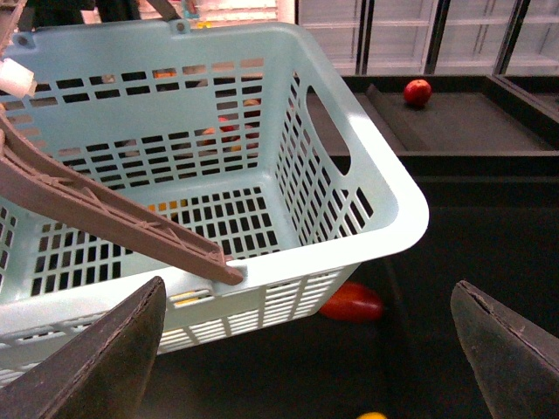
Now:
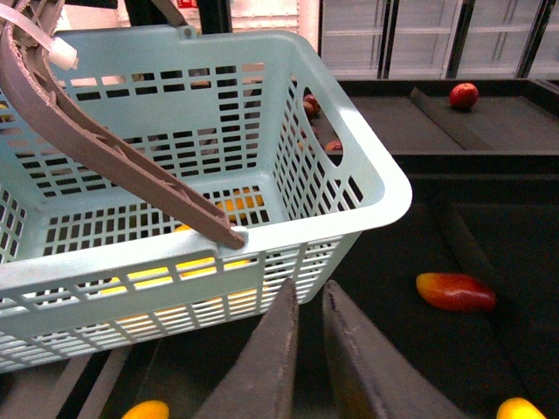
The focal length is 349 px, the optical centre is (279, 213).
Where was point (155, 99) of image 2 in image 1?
[147, 99]
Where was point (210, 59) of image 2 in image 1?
[205, 55]
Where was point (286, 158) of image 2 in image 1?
[288, 160]
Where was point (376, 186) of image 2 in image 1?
[388, 202]
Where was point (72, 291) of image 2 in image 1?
[59, 327]
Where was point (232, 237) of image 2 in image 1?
[229, 275]
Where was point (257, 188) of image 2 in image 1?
[258, 190]
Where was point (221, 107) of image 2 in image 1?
[219, 106]
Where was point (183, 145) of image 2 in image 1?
[180, 146]
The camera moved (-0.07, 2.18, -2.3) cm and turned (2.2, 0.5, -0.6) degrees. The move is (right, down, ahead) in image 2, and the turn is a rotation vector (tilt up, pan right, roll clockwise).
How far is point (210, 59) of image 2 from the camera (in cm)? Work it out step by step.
Match in image 1: (205, 55)
Lens distortion: small
With the camera's turn undone = (205, 55) rotated by (-2.2, -0.5, 0.6) degrees = (205, 70)
Disparity in y = 70 − 59 = 11 px
Pixels from centre = 70 − 213 = -143 px
Depth = (focal length × move down − pixels from centre × move ahead) ÷ disparity = (349 × 2.18 − (-143) × (-2.3)) ÷ 11 = (760.82 − 328.9) ÷ 11 = 431.92 ÷ 11 = 39.3 cm
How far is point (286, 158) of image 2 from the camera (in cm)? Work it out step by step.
Match in image 1: (288, 160)
Lens distortion: small
With the camera's turn undone = (288, 160) rotated by (-2.2, -0.5, 0.6) degrees = (285, 174)
Disparity in y = 174 − 158 = 16 px
Pixels from centre = 174 − 213 = -39 px
Depth = (focal length × move down − pixels from centre × move ahead) ÷ disparity = (349 × 2.18 − (-39) × (-2.3)) ÷ 16 = (760.82 − 89.7) ÷ 16 = 671.12 ÷ 16 = 41.9 cm
